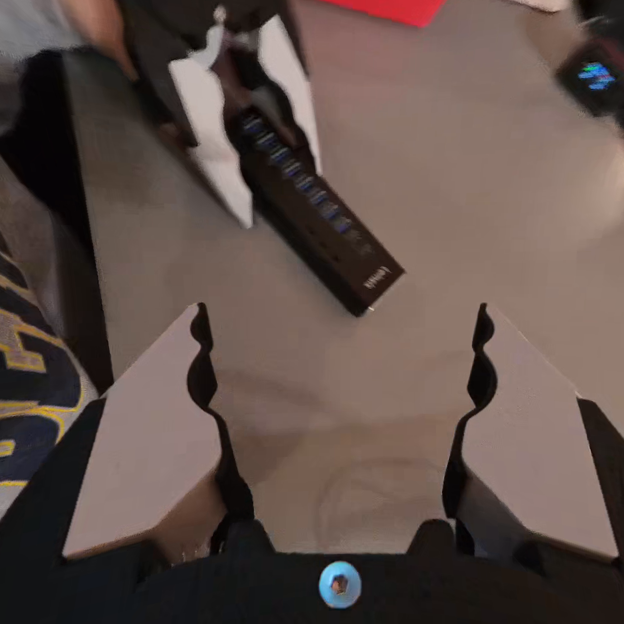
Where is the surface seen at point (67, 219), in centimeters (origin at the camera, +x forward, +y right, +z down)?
(25.9, -15.8, -5.9)

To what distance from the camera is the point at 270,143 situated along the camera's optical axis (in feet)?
0.901

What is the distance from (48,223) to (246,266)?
0.399ft

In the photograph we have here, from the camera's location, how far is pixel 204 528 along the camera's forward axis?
0.069 meters

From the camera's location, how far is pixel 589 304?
352 mm

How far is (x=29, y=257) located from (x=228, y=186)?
4.99 inches

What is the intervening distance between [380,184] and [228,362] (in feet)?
0.650

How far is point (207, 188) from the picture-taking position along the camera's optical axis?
280 millimetres

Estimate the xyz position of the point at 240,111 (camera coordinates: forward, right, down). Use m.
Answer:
(0.275, -0.049, -0.142)

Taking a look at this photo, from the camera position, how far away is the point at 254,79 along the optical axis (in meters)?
0.259

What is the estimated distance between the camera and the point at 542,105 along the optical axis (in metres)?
0.407

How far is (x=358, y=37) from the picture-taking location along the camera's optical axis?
357mm

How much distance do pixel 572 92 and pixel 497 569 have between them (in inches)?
21.75

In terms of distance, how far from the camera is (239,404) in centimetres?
24.6

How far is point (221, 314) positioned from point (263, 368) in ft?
0.154

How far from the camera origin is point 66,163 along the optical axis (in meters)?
0.267

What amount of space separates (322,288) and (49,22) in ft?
0.718

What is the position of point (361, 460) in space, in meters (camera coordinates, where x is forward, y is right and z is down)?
(0.256, 0.036, 0.109)
